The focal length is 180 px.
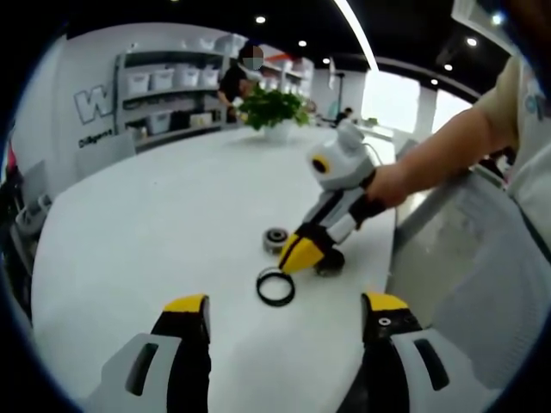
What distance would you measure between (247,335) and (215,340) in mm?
35

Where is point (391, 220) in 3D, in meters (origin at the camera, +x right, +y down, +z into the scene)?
(0.236, 0.020, 0.347)

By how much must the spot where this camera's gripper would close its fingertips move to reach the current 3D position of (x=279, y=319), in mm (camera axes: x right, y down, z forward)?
(-7, 59, 59)

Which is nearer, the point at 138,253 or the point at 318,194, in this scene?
the point at 138,253

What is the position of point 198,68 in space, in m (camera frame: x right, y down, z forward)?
(-1.240, -2.119, 1.876)

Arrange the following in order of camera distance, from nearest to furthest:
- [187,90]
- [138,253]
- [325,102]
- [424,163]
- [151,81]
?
1. [424,163]
2. [138,253]
3. [151,81]
4. [187,90]
5. [325,102]

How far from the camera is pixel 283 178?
0.491m

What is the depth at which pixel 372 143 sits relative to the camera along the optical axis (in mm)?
1218

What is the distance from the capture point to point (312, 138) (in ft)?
3.532

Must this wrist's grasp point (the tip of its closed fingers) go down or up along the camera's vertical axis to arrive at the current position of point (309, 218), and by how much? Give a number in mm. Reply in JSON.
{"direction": "up", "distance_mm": 49}

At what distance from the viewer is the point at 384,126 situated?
13.598ft

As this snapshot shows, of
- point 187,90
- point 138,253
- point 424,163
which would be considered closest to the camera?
point 424,163

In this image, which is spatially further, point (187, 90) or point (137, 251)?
point (187, 90)

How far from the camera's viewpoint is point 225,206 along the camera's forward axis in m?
0.358

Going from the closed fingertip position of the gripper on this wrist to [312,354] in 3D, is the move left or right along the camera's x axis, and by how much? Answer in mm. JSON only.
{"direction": "right", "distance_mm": 27}

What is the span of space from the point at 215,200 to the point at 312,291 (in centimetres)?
27.7

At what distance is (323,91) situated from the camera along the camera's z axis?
4303mm

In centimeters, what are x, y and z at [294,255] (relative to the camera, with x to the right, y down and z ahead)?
(1.4, 5.0, 20.2)

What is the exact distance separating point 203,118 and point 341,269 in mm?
2649

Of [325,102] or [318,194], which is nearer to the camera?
[318,194]

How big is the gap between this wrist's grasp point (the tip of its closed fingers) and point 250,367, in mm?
97

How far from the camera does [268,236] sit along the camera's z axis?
26.2 cm

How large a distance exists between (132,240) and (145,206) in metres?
0.120

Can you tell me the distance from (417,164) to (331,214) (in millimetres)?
156

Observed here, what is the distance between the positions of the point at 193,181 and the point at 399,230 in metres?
0.522

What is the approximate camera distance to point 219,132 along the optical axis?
3.818 ft

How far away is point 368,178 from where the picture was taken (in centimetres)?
21.6
